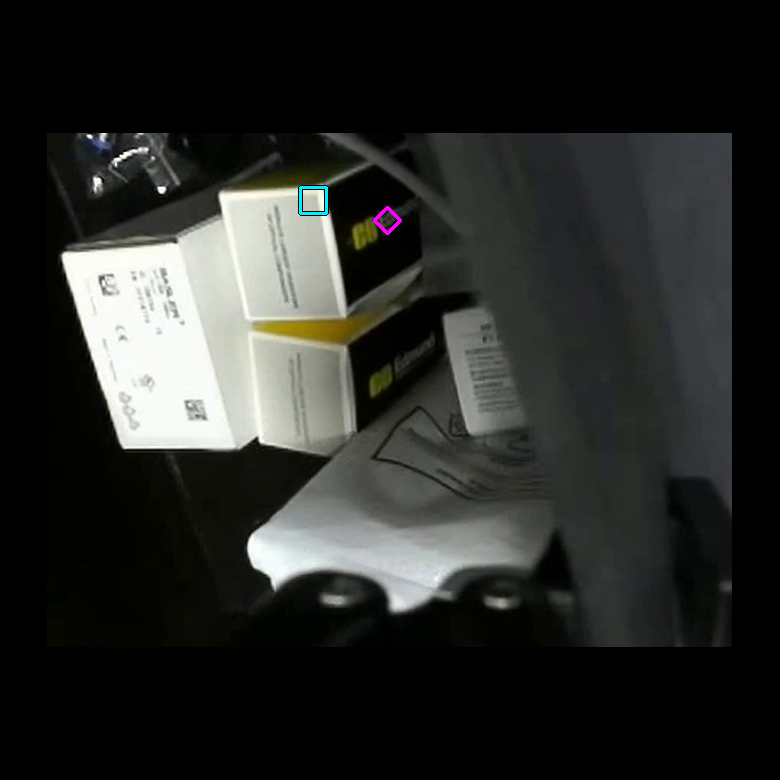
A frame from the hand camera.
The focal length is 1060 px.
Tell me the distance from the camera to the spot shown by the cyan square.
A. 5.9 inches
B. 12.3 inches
B
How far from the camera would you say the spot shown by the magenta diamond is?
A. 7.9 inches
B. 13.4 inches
B
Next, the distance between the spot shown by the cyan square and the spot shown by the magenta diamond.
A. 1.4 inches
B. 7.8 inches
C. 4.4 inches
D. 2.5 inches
A
